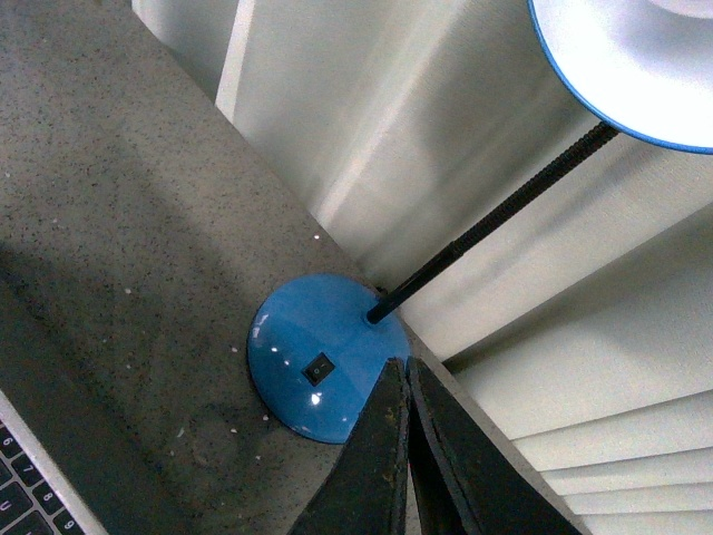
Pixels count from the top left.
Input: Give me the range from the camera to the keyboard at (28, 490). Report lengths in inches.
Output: Around 9.1 in
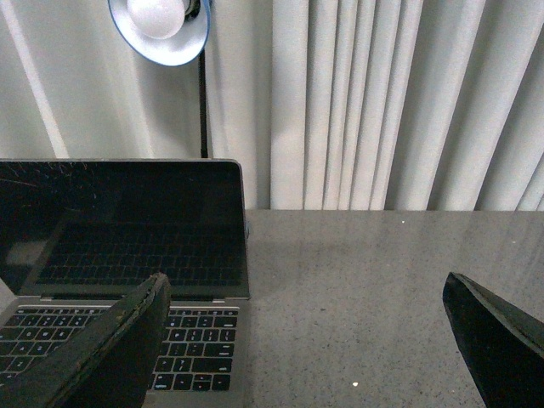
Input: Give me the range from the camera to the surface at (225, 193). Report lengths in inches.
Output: Around 12.9 in
